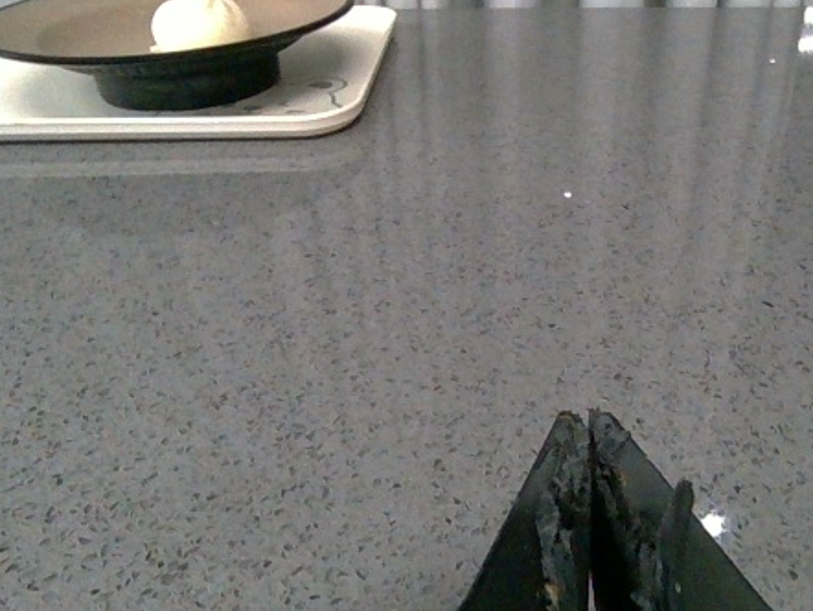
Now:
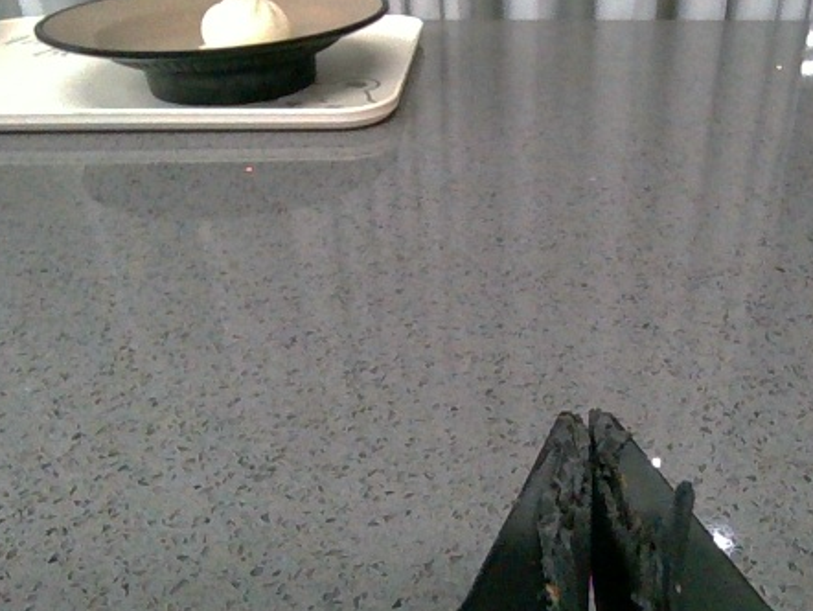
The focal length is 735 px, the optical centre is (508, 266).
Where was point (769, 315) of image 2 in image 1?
[756, 357]
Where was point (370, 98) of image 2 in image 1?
[335, 101]
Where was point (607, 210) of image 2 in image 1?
[582, 233]
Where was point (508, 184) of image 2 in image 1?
[476, 202]
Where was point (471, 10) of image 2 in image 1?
out of view
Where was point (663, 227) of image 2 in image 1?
[641, 252]
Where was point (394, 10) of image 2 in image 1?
out of view
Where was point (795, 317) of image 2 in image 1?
[783, 363]
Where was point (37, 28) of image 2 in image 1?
out of view
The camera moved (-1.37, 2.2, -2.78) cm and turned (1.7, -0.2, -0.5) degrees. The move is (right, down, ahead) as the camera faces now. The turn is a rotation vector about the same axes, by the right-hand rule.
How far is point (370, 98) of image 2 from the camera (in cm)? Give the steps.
Match in image 1: (335, 101)
Lens distortion: small
With the camera's turn undone = (335, 101) rotated by (-1.7, 0.2, 0.5) degrees = (340, 122)
Disparity in x = 340 - 370 = -30 px
Pixels from centre = 340 - 508 = -168 px
Depth = (focal length × move right - pixels from centre × move ahead) / disparity = (735 × (-1.37) - (-168) × (-2.78)) / (-30) = (-1006.95 - 467.04) / (-30) = -1473.99 / (-30) = 49.1 cm
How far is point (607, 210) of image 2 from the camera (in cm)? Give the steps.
Match in image 1: (582, 233)
Lens distortion: small
With the camera's turn undone = (582, 233) rotated by (-1.7, 0.2, 0.5) degrees = (585, 255)
Disparity in y = 255 - 210 = 45 px
Pixels from centre = 255 - 266 = -11 px
Depth = (focal length × move down - pixels from centre × move ahead) / disparity = (735 × 2.2 - (-11) × (-2.78)) / 45 = (1617 - 30.58) / 45 = 1586.42 / 45 = 35.3 cm
